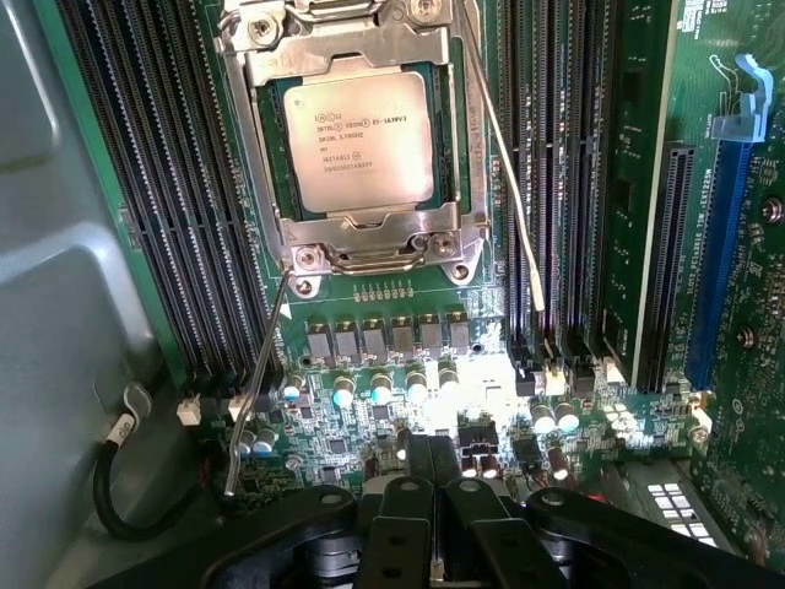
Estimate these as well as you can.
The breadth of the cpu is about 4.3 cm.
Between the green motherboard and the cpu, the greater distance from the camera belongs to the green motherboard.
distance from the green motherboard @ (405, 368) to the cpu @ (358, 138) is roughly 8.9 cm
